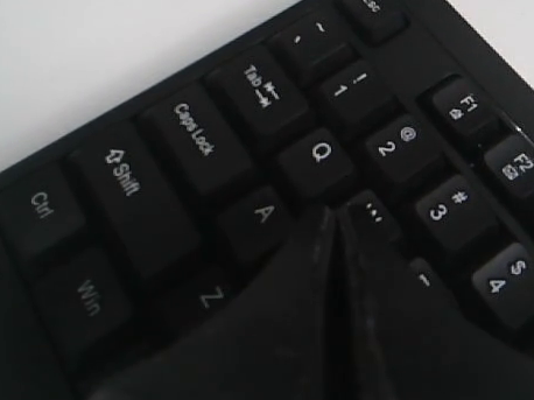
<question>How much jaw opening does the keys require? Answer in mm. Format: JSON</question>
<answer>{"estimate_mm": 14}</answer>
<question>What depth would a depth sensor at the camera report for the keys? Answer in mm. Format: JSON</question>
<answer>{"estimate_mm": 137}</answer>
